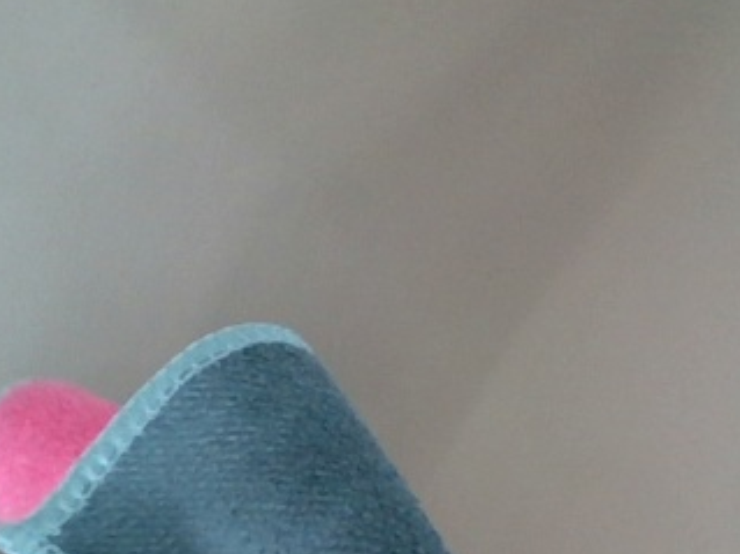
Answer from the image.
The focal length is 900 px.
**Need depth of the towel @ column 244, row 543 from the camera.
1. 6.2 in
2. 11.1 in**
1. 6.2 in

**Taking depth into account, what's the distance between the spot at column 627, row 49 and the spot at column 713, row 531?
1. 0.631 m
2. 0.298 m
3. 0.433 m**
2. 0.298 m

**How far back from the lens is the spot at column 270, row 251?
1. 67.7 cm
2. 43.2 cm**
2. 43.2 cm

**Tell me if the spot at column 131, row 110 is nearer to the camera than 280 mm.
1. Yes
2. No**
2. No

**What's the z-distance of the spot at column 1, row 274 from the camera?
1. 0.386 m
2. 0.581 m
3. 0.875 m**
1. 0.386 m

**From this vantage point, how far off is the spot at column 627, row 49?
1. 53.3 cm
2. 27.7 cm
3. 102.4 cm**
1. 53.3 cm

